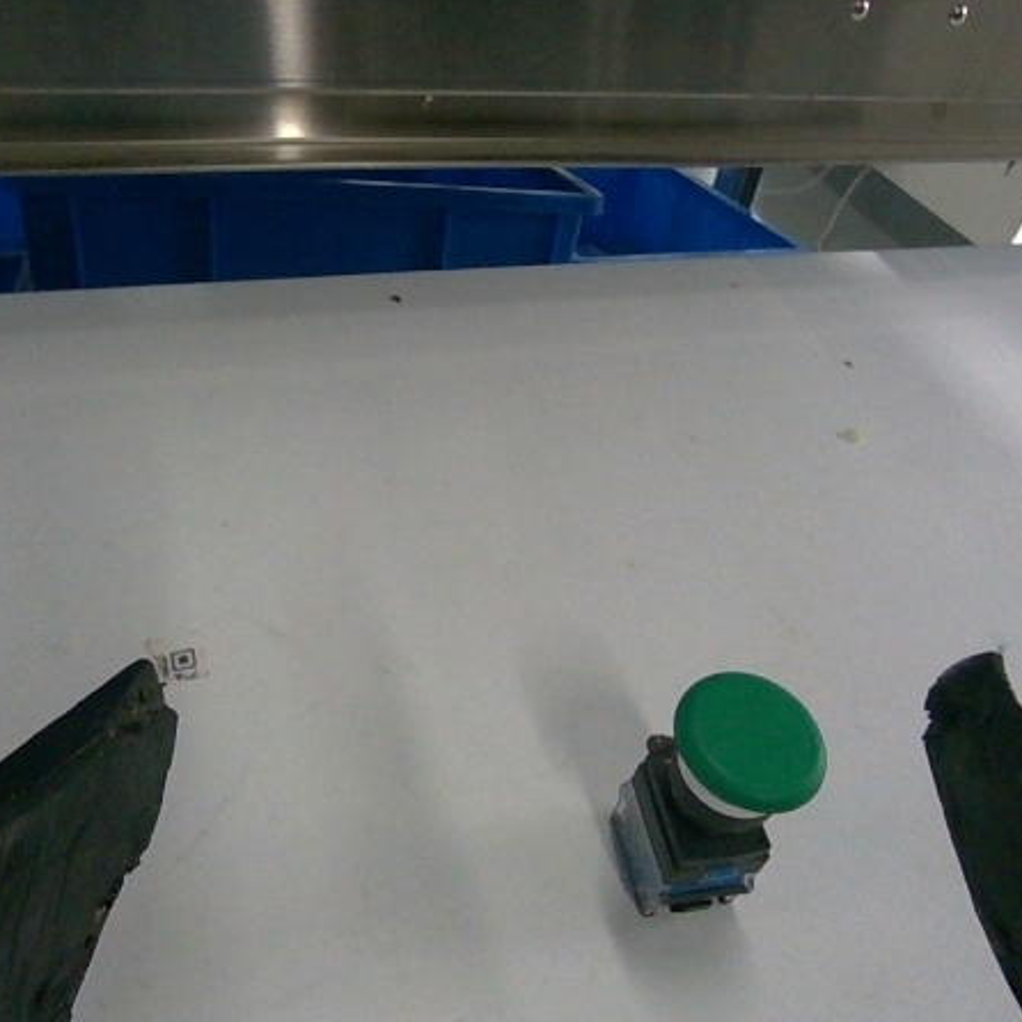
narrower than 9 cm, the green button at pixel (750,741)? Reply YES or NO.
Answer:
YES.
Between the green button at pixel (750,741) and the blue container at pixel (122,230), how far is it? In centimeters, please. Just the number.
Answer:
61
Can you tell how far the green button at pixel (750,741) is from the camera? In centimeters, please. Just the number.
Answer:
22
